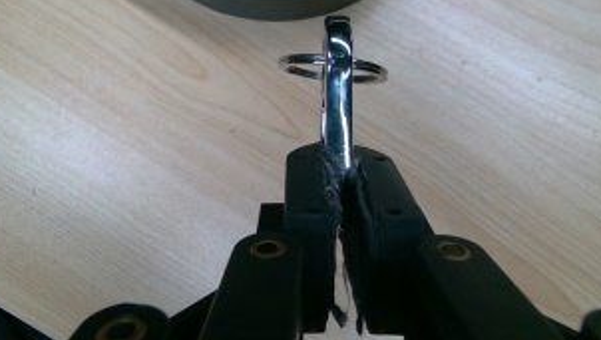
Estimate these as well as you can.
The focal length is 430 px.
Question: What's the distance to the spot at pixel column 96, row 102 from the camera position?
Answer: The spot at pixel column 96, row 102 appears at a camera distance of 18.7cm.

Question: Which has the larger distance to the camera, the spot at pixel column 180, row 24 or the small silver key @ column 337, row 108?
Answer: Of the two, the spot at pixel column 180, row 24 and the small silver key @ column 337, row 108, the farther is the spot at pixel column 180, row 24.

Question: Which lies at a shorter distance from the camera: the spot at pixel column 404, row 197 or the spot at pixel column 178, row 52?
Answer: Weighing the spot at pixel column 404, row 197 against the spot at pixel column 178, row 52 for camera distance, the nearer is the spot at pixel column 404, row 197.

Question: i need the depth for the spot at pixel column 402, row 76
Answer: The spot at pixel column 402, row 76 is at a depth of 18.3cm.

